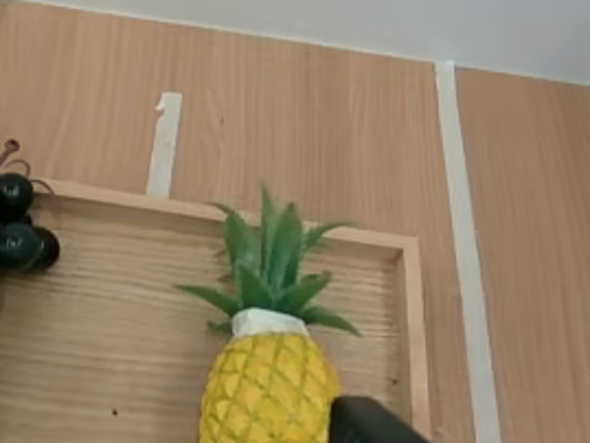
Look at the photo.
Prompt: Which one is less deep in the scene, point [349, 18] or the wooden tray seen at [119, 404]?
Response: the wooden tray seen at [119, 404]

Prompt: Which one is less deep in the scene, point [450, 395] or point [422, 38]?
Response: point [450, 395]

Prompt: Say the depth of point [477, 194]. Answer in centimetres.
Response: 48.6 centimeters

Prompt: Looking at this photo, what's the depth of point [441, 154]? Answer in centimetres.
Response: 49.8 centimeters

